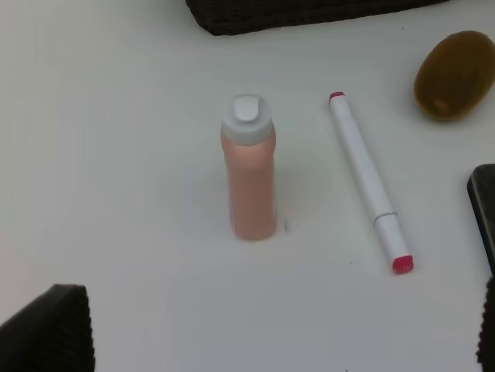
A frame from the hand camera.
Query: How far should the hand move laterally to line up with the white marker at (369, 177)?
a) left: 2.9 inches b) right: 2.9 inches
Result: b
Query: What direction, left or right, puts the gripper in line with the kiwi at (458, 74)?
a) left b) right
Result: b
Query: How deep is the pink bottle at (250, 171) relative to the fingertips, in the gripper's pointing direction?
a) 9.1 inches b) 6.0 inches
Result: a
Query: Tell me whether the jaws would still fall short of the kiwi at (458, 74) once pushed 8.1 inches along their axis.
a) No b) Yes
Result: b
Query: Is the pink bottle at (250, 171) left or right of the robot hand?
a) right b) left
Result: b
